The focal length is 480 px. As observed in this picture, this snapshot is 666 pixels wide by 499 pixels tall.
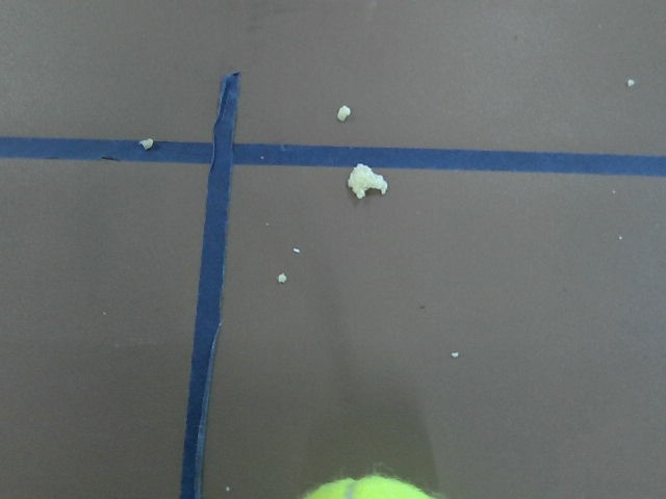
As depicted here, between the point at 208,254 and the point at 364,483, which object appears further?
the point at 208,254

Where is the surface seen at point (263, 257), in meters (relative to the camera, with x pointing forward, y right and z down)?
(0.197, -0.028, 0.002)

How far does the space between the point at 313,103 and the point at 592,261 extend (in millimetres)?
138

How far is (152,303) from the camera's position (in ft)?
0.62

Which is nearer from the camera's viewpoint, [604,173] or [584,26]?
[604,173]

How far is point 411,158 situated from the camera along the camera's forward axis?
211mm

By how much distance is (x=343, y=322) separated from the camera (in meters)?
0.19

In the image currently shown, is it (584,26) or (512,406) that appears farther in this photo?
(584,26)

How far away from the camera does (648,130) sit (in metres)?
0.22

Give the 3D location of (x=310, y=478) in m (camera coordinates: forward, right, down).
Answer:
(0.176, -0.008, 0.082)

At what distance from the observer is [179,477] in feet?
0.57

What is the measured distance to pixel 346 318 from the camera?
19.2cm

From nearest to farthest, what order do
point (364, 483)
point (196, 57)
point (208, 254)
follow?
1. point (364, 483)
2. point (208, 254)
3. point (196, 57)

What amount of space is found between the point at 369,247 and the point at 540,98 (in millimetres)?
108

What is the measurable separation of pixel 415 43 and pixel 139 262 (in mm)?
158

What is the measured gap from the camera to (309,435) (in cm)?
18.0

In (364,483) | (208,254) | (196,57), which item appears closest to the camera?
(364,483)

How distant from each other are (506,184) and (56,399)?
0.653 ft

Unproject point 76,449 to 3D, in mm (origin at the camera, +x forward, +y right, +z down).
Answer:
(175, -93, 72)

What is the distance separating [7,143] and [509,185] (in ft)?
0.71

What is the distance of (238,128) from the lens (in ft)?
0.69

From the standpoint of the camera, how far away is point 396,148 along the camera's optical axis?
0.21 metres

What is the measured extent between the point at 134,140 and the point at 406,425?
162mm
